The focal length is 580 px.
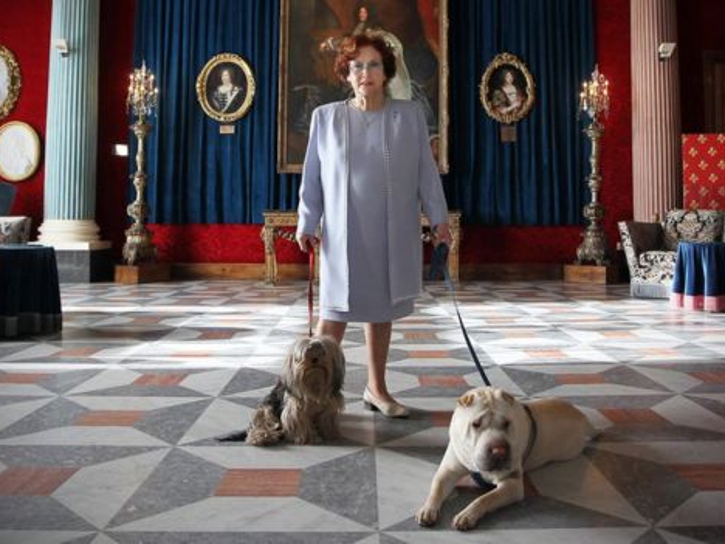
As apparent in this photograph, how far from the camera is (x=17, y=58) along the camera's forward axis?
881 cm

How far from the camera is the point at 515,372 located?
2816mm

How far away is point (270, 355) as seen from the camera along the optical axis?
3.24m

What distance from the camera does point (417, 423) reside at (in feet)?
6.61

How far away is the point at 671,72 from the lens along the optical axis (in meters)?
7.99

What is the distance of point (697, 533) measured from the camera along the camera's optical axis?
1.22 meters

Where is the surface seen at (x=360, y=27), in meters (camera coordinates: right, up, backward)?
(-0.03, 3.60, -8.50)

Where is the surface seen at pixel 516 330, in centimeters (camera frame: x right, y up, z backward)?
(110, -42, -409)

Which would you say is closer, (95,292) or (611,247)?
(95,292)

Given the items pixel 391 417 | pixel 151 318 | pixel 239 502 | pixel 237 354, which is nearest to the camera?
pixel 239 502

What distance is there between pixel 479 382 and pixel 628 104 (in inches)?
299

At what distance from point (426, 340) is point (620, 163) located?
6.37 metres

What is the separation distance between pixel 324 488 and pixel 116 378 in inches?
62.6

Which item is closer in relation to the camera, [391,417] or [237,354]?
[391,417]

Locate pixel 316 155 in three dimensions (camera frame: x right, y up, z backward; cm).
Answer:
(-16, 41, -205)

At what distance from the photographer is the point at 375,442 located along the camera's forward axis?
6.00 ft

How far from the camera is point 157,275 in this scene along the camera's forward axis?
26.8 feet

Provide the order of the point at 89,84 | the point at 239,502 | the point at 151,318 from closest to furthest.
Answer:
1. the point at 239,502
2. the point at 151,318
3. the point at 89,84

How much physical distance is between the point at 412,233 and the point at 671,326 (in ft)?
10.4

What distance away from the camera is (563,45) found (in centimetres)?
865

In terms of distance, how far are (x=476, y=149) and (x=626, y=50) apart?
2735 millimetres

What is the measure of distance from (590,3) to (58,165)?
8.04m

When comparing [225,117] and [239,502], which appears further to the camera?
[225,117]
